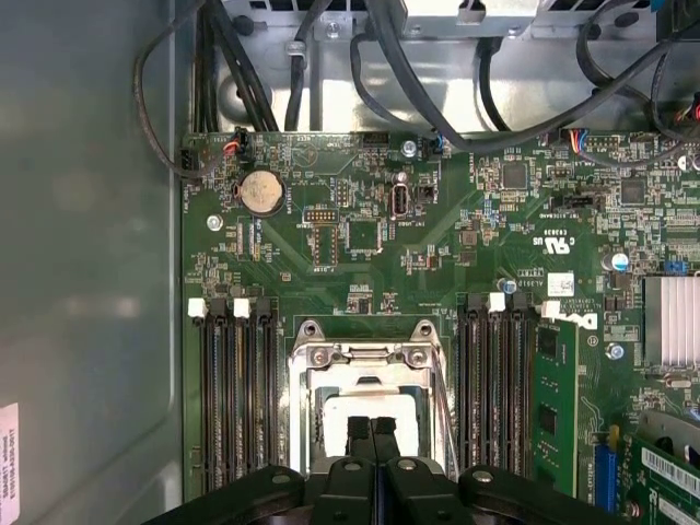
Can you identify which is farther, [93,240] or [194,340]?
[194,340]

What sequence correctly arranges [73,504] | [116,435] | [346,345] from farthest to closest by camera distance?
[346,345]
[116,435]
[73,504]

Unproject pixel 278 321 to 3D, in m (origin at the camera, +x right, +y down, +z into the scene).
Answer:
(-0.033, 0.026, 0.211)

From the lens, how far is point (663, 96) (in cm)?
22.3

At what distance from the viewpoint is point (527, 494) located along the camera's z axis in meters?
0.099

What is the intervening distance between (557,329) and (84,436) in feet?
0.603

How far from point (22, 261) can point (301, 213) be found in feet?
0.392

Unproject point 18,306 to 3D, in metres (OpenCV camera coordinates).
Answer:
(-0.085, 0.010, 0.110)

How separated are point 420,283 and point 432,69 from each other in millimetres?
112

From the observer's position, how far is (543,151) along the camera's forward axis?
0.691ft

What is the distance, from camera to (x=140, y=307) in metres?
0.177

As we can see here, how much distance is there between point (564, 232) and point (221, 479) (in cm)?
20.5

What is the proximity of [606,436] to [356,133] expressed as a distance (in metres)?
0.192

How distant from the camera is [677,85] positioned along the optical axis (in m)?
0.222

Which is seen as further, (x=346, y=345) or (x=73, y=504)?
(x=346, y=345)

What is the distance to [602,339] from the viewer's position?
21.0cm

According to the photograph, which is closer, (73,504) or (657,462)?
(73,504)

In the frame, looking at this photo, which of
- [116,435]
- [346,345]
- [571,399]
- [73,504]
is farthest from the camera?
[346,345]

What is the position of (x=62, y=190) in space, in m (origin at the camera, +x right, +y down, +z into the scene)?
(-0.085, -0.023, 0.129)

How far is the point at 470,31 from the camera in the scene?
0.137 m

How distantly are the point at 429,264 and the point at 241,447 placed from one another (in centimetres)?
12.7

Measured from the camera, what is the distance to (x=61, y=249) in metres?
0.128

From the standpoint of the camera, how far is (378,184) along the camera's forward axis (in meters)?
0.211
